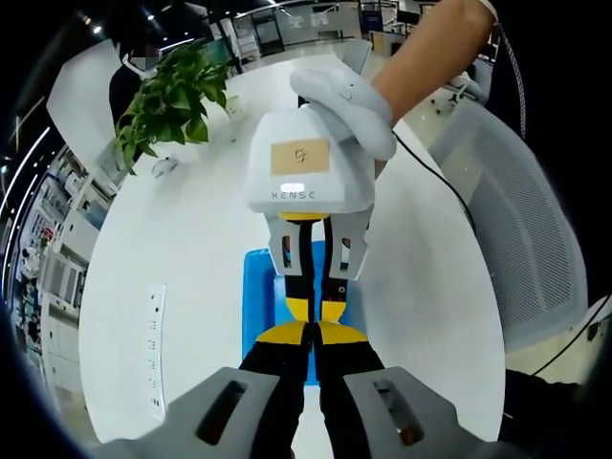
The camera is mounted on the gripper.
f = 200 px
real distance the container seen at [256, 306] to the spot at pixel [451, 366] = 28 centimetres.
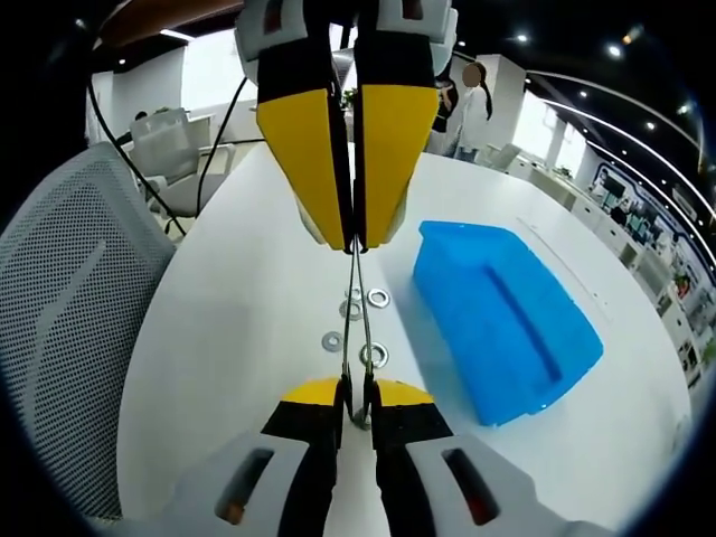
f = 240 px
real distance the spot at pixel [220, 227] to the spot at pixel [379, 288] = 20 centimetres.
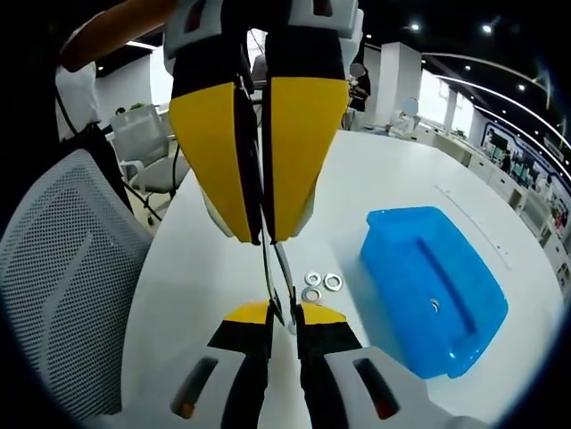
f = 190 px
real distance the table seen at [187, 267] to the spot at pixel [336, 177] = 29 centimetres.
